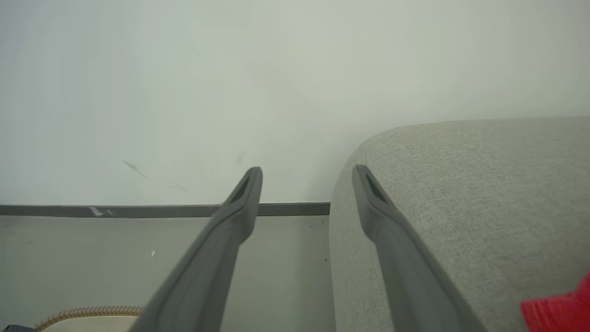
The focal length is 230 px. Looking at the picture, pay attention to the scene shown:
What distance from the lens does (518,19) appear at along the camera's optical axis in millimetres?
299

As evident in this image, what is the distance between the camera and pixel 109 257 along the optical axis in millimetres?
530

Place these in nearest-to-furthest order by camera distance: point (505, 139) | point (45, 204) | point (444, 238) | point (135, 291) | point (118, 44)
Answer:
point (444, 238) < point (505, 139) < point (118, 44) < point (135, 291) < point (45, 204)

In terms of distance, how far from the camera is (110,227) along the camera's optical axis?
60.3cm

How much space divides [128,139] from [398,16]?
532 mm

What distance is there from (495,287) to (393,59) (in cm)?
32.0

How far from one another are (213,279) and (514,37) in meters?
0.470

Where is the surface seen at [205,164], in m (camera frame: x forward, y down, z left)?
(0.498, 0.002, 0.197)

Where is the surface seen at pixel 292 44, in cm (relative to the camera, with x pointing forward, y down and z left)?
(34.0, -17.6, 0.4)

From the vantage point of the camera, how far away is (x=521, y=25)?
0.303 m

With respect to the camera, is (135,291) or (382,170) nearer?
(382,170)

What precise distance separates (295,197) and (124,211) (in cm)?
47.2

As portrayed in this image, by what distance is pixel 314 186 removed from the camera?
1.729 feet

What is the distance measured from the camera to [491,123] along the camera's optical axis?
0.853 feet

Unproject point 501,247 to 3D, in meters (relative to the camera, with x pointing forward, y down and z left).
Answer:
(0.136, 0.051, -0.125)

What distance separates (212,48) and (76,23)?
21.3 centimetres

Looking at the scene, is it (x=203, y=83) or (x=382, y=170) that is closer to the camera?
(x=382, y=170)

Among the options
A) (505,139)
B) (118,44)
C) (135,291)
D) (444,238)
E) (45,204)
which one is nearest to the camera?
(444,238)

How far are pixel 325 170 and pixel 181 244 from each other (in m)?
0.389

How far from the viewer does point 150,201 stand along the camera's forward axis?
0.587 meters

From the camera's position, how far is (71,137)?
0.469 meters

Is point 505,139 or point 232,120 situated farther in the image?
point 232,120

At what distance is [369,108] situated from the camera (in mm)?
398
